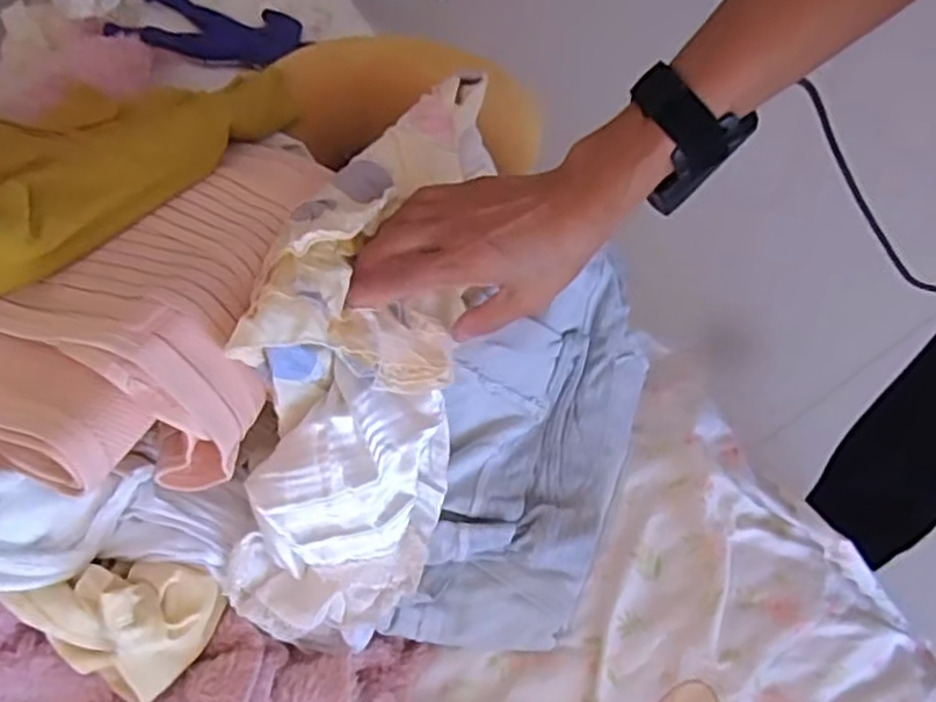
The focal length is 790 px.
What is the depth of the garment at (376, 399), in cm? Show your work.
Opposite edges: (444, 84), (361, 650)
Actual size ≈ 34.7 cm
Size in pixels = √((444 - 361)² + (650 - 84)²) = 572 px
Depth = focal length · actual size / size in pixels = 790 · 34.7 / 572 = 47.9 cm
